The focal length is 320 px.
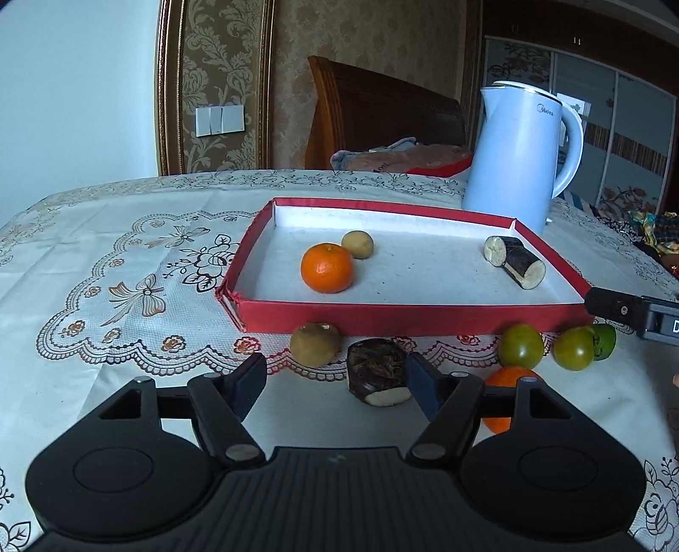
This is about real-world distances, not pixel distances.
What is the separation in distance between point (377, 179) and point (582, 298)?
0.461m

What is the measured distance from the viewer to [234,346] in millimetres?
201

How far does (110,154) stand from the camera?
67.0 cm

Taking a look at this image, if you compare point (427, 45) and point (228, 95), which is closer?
point (228, 95)

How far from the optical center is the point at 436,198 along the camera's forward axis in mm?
525

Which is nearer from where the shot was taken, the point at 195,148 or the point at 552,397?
the point at 552,397

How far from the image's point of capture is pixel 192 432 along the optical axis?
13.7 cm

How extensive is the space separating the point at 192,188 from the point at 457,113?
2493 mm

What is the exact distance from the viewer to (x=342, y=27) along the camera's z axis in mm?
1094

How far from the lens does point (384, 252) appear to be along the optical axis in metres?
0.327

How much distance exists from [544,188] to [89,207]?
758mm

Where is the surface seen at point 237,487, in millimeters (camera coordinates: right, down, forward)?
(-18, 38, 48)

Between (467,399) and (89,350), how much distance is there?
0.236 meters

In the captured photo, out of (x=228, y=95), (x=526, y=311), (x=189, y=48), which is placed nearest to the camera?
(x=526, y=311)

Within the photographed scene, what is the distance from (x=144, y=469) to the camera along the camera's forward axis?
0.047 m

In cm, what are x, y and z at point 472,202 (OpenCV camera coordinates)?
(21.7, -12.8, 46.4)

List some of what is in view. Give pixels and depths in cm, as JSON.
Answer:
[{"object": "orange mandarin", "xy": [326, 267], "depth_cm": 24.2}, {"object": "red tray", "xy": [382, 316], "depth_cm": 20.7}]

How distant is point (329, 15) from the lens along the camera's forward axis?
100.3cm
